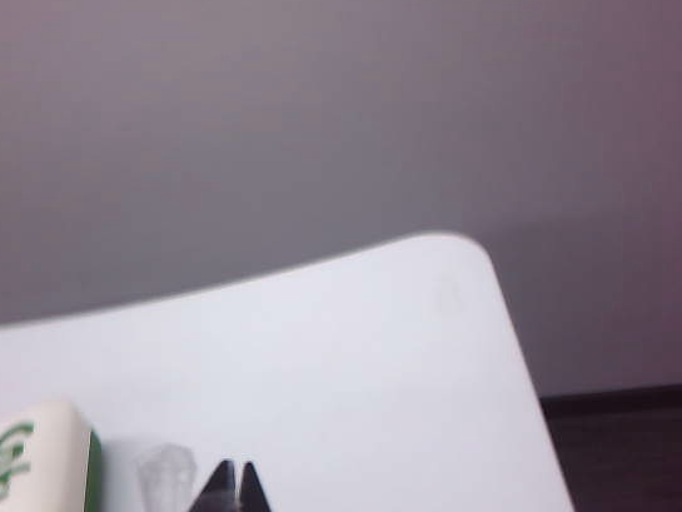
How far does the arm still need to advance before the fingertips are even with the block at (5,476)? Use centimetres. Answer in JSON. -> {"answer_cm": 13.8}
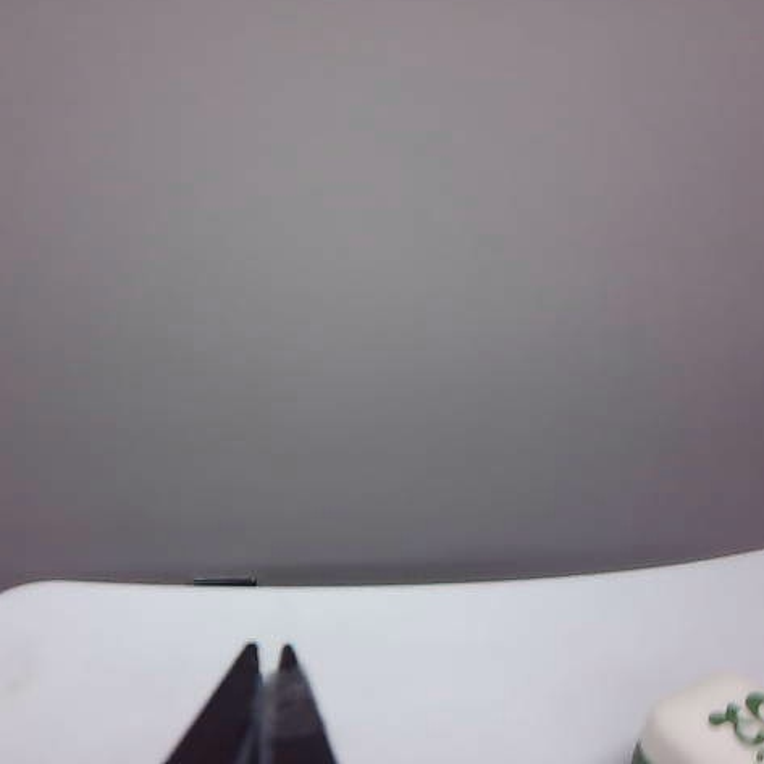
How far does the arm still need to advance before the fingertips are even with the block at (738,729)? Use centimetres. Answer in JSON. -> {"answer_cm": 17.5}
